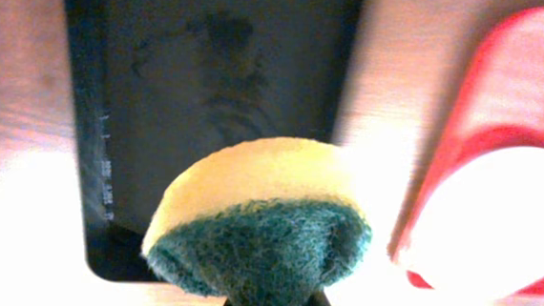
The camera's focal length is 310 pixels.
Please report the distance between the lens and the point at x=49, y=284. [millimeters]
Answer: 300
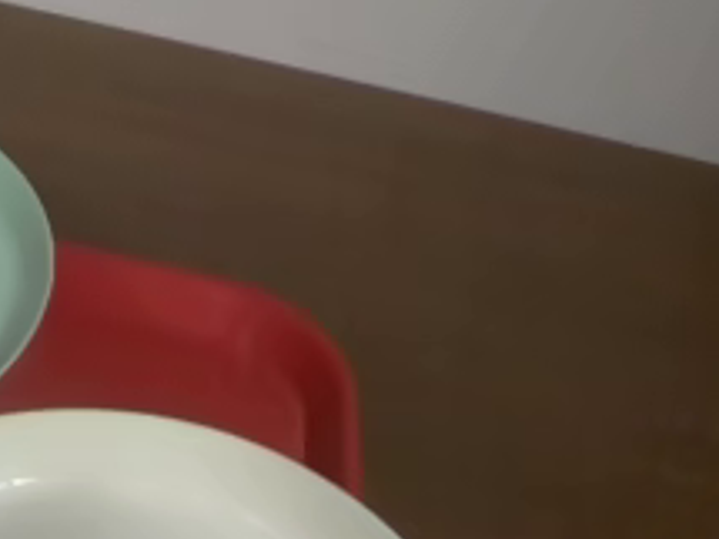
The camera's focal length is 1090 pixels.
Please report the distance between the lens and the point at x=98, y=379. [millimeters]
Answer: 360
